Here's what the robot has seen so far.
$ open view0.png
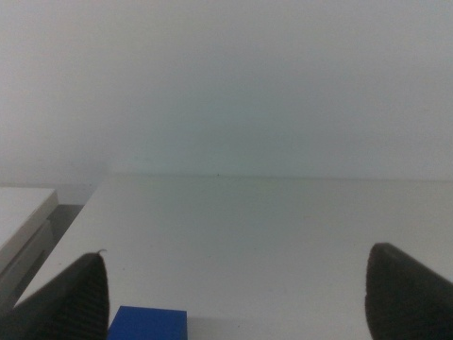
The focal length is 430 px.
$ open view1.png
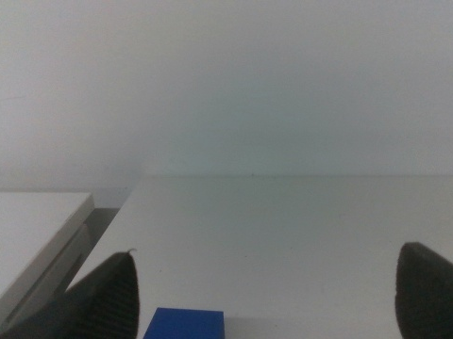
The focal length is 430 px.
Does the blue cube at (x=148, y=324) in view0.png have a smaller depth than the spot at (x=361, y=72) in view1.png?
Yes
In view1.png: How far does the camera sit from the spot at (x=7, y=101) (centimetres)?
65.5 cm
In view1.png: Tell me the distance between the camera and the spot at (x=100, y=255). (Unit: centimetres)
48.9 cm
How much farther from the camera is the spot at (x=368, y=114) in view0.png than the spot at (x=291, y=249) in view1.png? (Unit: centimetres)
13.3 cm
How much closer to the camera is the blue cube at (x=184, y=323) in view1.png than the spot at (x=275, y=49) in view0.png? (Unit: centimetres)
27.2 cm
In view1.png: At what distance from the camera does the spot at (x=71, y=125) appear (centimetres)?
66.0 cm
